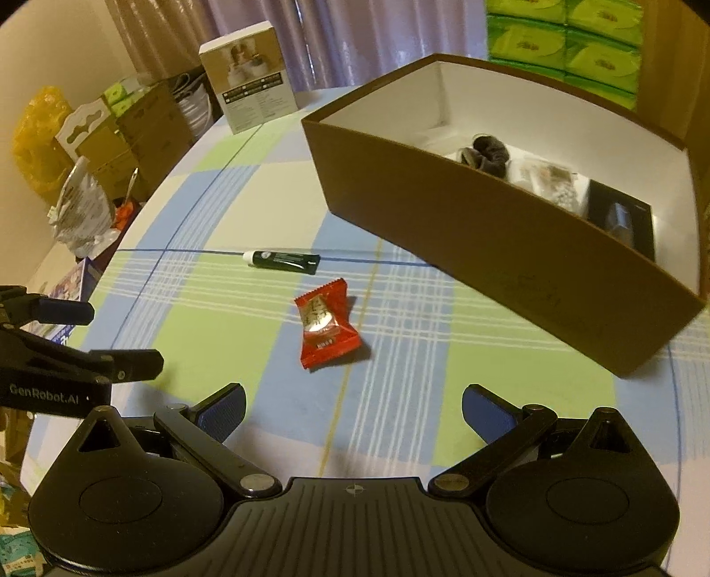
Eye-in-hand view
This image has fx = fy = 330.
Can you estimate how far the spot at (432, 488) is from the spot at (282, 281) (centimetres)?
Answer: approx. 27.7 cm
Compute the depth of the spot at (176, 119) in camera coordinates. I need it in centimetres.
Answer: approx. 102.8 cm
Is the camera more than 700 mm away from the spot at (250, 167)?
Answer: no
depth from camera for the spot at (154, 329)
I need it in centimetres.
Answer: approx. 31.0 cm
